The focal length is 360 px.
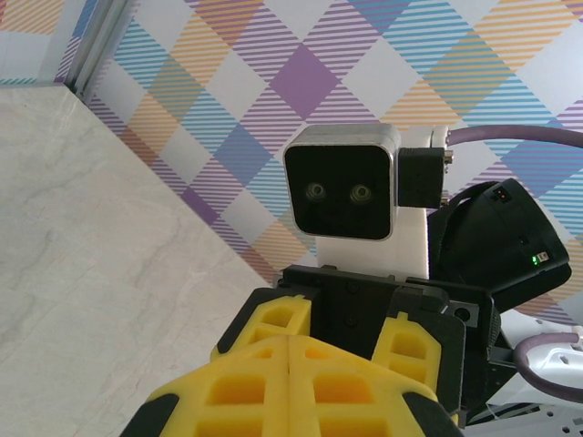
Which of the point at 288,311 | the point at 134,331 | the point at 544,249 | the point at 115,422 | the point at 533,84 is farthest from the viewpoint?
the point at 533,84

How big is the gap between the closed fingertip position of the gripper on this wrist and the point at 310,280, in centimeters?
6.6

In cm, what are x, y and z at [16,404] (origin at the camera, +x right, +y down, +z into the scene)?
(-24.7, 17.0, 32.5)

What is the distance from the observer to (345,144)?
0.428 feet

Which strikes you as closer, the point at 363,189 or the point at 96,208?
the point at 363,189

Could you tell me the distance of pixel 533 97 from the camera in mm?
513

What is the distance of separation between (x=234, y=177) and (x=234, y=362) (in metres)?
0.644

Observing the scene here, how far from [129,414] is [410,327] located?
0.377 meters

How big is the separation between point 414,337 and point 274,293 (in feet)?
0.186

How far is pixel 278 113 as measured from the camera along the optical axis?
24.81 inches

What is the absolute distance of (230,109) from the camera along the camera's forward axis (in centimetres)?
65.2

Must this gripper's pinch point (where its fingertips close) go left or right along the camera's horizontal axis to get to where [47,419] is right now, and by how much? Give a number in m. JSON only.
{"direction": "left", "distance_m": 0.225}

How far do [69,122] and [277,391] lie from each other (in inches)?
26.71

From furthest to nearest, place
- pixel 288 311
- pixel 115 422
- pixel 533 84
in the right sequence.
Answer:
pixel 533 84
pixel 115 422
pixel 288 311

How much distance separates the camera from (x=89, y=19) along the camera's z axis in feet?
2.052

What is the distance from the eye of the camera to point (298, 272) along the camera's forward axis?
160mm

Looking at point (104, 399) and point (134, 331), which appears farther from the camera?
point (134, 331)

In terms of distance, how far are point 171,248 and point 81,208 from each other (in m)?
0.141

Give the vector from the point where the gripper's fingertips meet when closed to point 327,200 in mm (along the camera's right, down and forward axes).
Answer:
(16, -43, 53)

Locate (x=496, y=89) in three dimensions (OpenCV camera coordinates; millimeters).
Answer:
(311, -192, 523)

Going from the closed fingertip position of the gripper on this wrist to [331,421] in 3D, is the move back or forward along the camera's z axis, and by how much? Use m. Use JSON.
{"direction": "back", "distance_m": 0.036}

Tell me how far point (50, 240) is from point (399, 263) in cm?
45.1

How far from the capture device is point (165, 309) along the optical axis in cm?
49.4

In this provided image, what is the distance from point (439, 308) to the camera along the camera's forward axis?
0.128 metres

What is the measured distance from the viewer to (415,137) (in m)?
0.133

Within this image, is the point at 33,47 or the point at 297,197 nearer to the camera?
the point at 297,197

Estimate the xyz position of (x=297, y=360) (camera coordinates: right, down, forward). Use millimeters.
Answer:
(2, 30, 75)
